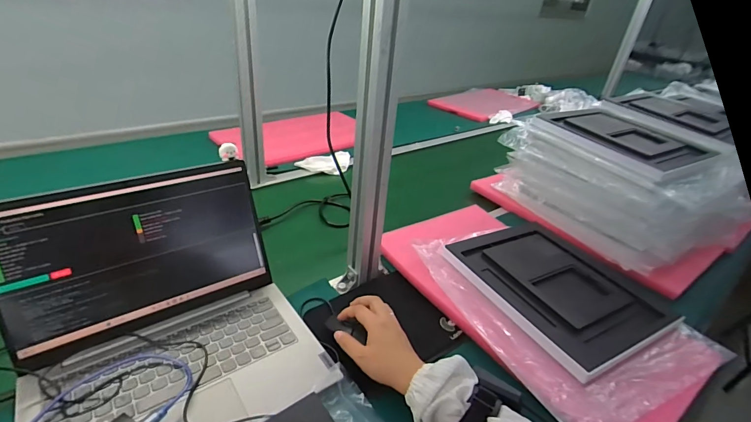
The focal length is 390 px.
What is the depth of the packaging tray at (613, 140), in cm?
86.3
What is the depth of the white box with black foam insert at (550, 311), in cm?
62.0
